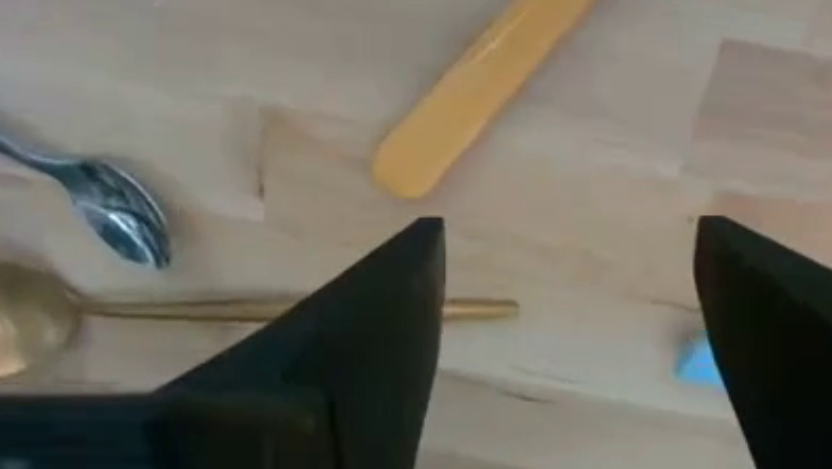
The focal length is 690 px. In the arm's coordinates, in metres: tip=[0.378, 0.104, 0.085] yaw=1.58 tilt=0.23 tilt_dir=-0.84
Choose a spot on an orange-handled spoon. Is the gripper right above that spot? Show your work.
Orange-handled spoon: pixel (547, 36)
Where the gripper would land: (617, 52)
Gap right in the image ≈ -0.017 m
Gap up in the image ≈ 0.007 m
Image right, in the arm's axes = (cos(yaw), sin(yaw)) = (cos(1.58), sin(1.58)) = (-0.009, 1.000)
Image up, in the arm's axes = (-sin(yaw), cos(yaw)) = (-1.000, -0.009)
Move = gap right × image right + gap up × image up = -0.017 × (-0.009, 1.000) + 0.007 × (-1.000, -0.009) = (-0.007, -0.017) m
New position = tip + move = (0.378, 0.104) + (-0.007, -0.017) = (0.371, 0.087) m
Length of the move = √((-0.007)² + (-0.017)²) = 0.018 m
Lined up (within 0.02 m)? 0.018 < 0.02, so yes
